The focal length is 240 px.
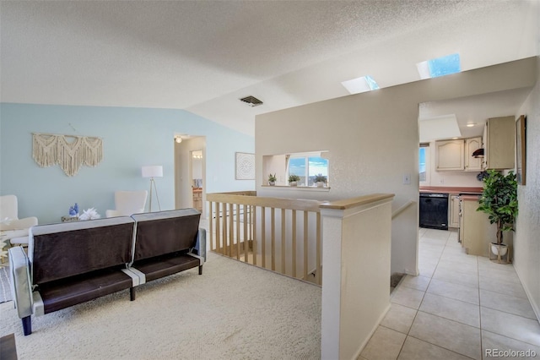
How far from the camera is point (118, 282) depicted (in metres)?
2.24

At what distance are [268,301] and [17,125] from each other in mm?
5046

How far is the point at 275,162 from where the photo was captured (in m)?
5.27

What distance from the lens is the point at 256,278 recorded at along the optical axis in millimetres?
2922

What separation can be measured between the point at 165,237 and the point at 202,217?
4420 mm

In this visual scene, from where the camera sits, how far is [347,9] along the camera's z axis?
220cm

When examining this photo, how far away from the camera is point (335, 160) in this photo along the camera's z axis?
150 inches

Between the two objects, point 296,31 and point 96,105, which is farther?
point 96,105

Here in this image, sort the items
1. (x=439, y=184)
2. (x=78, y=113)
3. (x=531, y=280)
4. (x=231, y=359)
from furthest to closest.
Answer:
(x=439, y=184)
(x=78, y=113)
(x=531, y=280)
(x=231, y=359)

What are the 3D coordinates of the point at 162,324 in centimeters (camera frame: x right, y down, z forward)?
(-88, 118, 200)

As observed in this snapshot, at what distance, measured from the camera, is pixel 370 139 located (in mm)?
3430

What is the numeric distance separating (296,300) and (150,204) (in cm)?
453

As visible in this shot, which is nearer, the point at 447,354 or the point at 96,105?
the point at 447,354

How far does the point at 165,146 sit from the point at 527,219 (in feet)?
20.7

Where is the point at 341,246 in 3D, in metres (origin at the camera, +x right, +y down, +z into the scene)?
(0.42, 0.39, 1.44)

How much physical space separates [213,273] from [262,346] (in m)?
1.46

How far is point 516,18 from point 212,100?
470cm

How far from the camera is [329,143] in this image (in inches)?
152

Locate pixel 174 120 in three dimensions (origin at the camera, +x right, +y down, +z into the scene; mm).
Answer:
(-2353, -1462, 6008)

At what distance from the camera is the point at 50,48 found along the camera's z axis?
2570mm

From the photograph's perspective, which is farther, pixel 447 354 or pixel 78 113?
pixel 78 113

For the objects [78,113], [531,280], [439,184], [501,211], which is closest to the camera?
[531,280]

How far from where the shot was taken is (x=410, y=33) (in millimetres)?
2609
